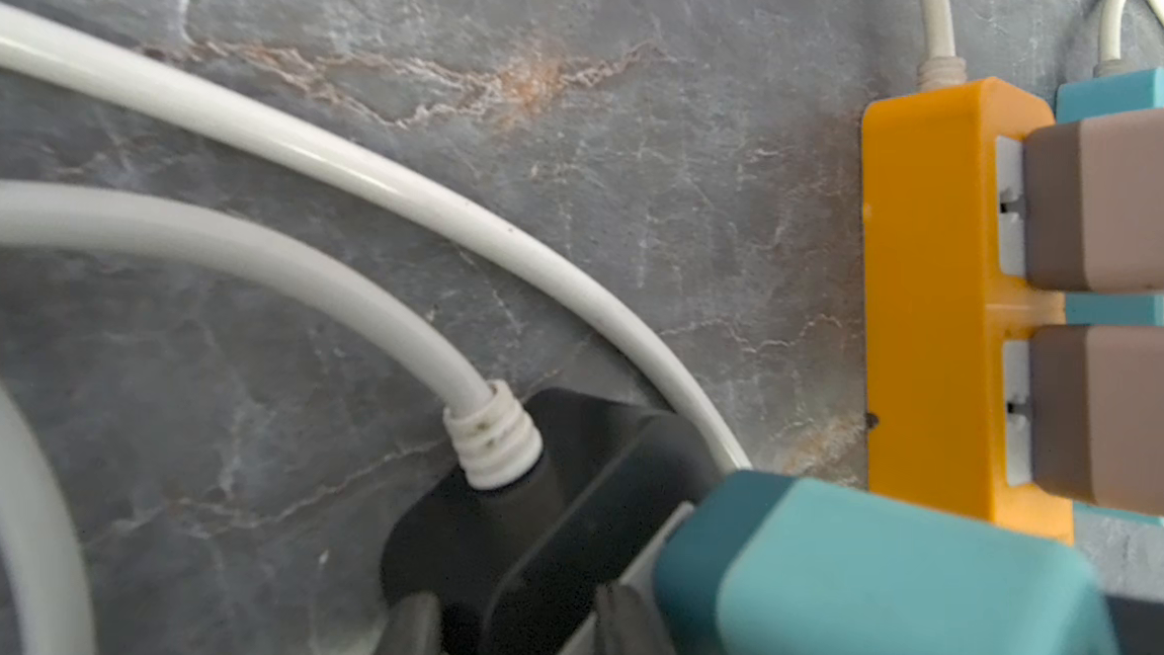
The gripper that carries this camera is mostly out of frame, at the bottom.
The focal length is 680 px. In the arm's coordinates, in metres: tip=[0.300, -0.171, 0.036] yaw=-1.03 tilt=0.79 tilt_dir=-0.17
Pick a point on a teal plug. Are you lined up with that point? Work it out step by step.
Teal plug: pixel (912, 632)
Going straight down, the gripper lands at: (497, 639)
Error right in the image ≈ 0.022 m
Error up in the image ≈ 0.010 m
Image right, in the arm's axes = (cos(yaw), sin(yaw)) = (cos(-1.03), sin(-1.03)) = (0.515, -0.857)
Image up, in the arm's axes = (-sin(yaw), cos(yaw)) = (0.857, 0.515)
Move = error right * image right + error up * image up = 0.022 * (0.515, -0.857) + 0.010 * (0.857, 0.515) = (0.020, -0.014) m
New position = tip + move = (0.300, -0.171) + (0.020, -0.014) = (0.320, -0.185) m
Distance to move = sqrt(0.020^2 + (-0.014)^2) = 0.024 m
Lined up (within 0.02 m)? 0.024 >= 0.02, so no
